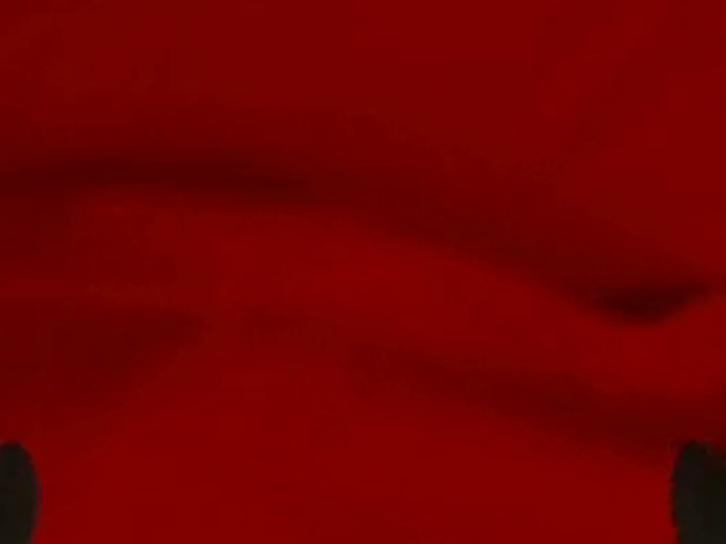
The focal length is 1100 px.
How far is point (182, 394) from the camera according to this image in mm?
291

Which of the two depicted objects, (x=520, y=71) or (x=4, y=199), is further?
(x=520, y=71)

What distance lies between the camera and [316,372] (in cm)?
30.4

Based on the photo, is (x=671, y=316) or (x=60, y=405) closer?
(x=60, y=405)

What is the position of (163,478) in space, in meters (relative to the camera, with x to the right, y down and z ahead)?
(-0.054, 0.056, 0.294)

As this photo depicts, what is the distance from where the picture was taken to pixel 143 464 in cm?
29.1

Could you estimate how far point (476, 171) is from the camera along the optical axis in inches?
12.42

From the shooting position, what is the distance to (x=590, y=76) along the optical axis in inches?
12.83

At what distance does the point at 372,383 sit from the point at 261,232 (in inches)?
2.14

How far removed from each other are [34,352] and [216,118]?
7.6 centimetres

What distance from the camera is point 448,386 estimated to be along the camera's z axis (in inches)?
12.56

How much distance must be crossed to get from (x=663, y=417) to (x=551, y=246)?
0.07 meters

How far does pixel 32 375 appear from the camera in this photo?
0.28 metres

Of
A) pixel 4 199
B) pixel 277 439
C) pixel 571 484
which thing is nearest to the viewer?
pixel 4 199

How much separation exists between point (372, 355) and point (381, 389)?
0.01 m

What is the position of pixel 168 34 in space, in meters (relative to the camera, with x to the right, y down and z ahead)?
(-0.049, -0.059, 0.279)

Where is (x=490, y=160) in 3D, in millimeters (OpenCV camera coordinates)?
(36, -32, 317)

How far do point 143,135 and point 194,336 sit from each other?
54mm

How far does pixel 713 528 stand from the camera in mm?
132

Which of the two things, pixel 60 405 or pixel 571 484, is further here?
pixel 571 484

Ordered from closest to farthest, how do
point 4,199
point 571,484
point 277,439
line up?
point 4,199, point 277,439, point 571,484

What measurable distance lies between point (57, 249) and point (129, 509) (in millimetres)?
73

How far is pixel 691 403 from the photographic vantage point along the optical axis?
35.0 centimetres
